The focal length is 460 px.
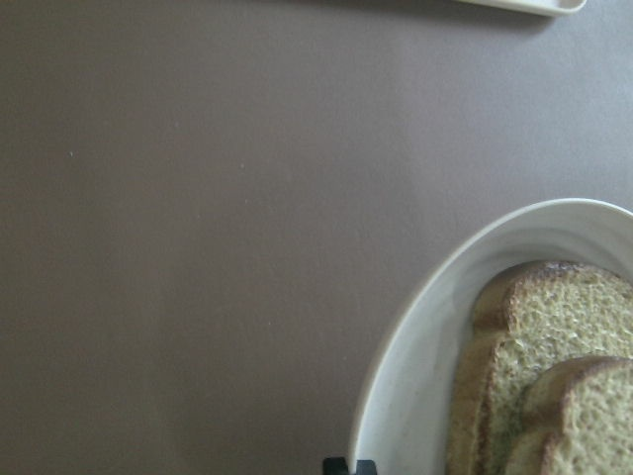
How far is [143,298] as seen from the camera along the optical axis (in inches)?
7.47

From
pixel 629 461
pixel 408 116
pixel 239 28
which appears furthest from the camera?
pixel 408 116

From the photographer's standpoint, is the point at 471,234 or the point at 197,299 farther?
the point at 471,234

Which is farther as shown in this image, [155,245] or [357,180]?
[357,180]

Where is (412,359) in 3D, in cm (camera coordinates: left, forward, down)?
(-3.6, 17.5, 4.5)

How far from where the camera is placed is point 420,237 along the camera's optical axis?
245 mm

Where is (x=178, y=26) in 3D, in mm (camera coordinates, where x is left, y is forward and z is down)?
(63, 209, -97)

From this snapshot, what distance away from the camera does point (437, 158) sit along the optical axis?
0.838 feet

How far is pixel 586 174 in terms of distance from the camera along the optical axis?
11.82 inches

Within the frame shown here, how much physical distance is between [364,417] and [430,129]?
161 mm

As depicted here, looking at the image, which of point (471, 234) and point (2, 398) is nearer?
point (2, 398)

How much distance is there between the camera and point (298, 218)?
0.721 ft

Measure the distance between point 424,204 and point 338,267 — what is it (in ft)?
0.20

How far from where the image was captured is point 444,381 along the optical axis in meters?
0.18

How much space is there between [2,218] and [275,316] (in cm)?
11.5

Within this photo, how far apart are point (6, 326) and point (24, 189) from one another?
0.05 m

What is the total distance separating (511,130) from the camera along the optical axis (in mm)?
279

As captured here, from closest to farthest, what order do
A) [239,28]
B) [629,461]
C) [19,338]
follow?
[629,461]
[19,338]
[239,28]

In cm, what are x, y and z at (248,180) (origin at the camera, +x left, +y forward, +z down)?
(3.2, 21.3, -2.8)

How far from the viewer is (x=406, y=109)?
251 mm

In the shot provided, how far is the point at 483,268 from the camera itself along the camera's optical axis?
0.18 metres

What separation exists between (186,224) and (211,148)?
3.6cm

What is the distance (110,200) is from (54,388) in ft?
0.25
